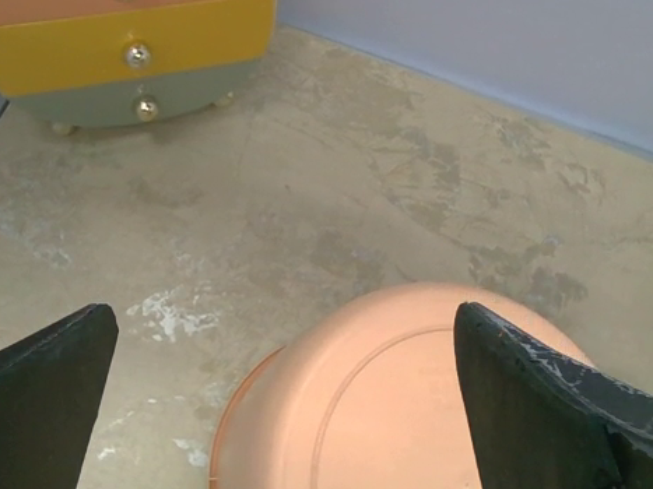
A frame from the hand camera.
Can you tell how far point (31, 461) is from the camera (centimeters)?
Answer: 10.3
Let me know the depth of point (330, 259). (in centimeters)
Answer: 57.7
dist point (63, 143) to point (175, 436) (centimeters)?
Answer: 29.2
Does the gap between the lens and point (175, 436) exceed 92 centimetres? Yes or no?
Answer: No.
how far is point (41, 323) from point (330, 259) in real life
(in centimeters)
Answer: 26.1
